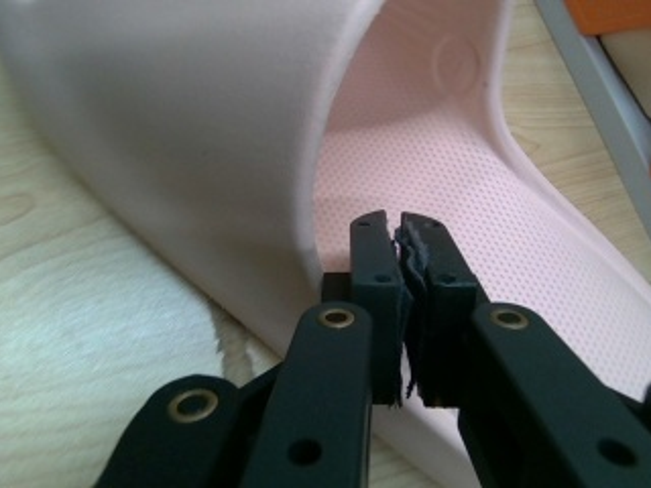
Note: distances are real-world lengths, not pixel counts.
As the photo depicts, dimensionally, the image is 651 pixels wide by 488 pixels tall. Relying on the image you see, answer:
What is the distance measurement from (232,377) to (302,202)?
5.9 cm

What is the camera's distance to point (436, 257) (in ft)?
0.285

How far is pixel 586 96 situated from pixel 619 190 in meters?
0.047

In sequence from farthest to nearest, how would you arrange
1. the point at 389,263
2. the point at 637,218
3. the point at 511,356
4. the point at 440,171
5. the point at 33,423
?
the point at 637,218 → the point at 440,171 → the point at 33,423 → the point at 389,263 → the point at 511,356

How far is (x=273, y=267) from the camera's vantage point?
0.094 m

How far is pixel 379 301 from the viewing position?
7.9cm

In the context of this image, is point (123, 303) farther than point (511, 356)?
Yes

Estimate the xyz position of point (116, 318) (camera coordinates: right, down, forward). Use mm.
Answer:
(-55, 20, 119)

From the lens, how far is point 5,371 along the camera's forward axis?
10.9 centimetres

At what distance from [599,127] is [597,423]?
0.188m

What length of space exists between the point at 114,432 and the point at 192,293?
38 millimetres

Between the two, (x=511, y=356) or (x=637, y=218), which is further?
(x=637, y=218)

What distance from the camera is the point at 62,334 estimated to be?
11.4cm

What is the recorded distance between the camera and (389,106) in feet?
0.496

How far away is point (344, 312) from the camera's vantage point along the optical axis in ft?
0.246

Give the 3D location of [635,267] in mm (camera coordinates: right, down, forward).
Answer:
(126, 9, 171)

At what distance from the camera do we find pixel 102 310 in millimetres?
119
